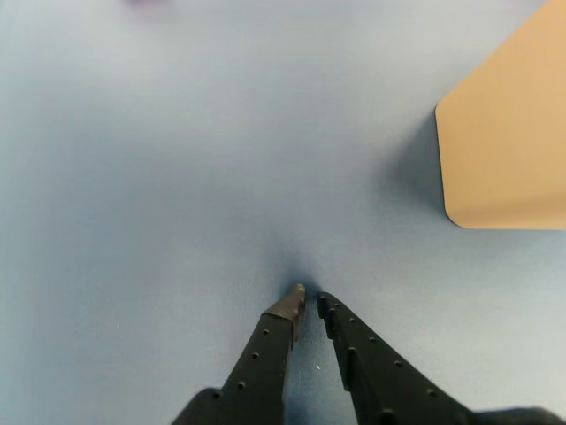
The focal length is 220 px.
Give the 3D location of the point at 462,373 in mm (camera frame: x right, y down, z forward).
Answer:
(104, 90, 121)

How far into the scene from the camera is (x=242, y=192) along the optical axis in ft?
0.42

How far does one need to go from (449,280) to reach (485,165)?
6.6cm

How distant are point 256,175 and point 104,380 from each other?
0.15m

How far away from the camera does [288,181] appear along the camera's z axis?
0.418 feet

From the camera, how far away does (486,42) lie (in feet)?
0.41

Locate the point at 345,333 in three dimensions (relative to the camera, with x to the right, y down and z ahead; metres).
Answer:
(0.026, 0.046, 0.083)

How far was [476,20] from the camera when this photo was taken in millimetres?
127

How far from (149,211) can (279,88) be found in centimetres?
10.7

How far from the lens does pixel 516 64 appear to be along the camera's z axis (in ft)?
0.25

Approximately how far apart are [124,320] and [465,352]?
0.20m

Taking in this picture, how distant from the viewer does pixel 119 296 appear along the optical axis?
129 millimetres

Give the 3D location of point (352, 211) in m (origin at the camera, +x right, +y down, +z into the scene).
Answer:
(0.044, -0.001, 0.126)

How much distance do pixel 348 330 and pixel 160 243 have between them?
0.11 metres

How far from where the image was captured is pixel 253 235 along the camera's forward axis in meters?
0.13

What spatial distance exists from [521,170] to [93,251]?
0.21 m

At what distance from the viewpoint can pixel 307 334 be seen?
12.4 centimetres

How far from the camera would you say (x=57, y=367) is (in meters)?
0.13
